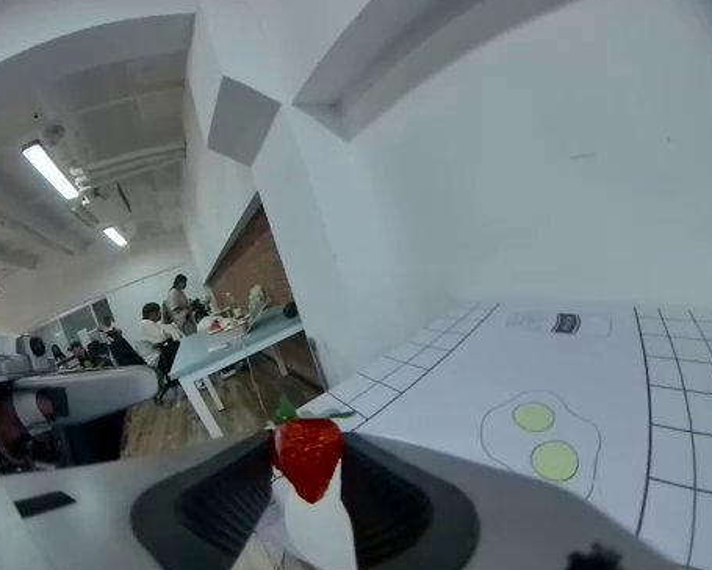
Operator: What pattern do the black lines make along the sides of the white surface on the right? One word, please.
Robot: Grid
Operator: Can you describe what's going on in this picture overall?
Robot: A gripper with dark fingers is holding a red strawberry near a white surface with black lines and a drawing containing two yellow-green circles. Behind it is a white-walled room with a wooden-looking floor and bright ceiling lights. A few people are in the background, some of them near a pale blue table with various items on it.
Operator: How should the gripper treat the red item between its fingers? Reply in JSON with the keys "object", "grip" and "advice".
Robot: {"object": "strawberry", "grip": "gentle", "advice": "Hold it with light pressure and set it down softly so it isn't crushed if it is real fruit."}
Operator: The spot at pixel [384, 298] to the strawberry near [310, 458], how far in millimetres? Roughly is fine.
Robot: 725 millimeters
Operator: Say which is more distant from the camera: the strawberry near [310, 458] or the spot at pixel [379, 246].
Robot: the spot at pixel [379, 246]
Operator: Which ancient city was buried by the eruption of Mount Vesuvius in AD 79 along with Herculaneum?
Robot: Pompeii
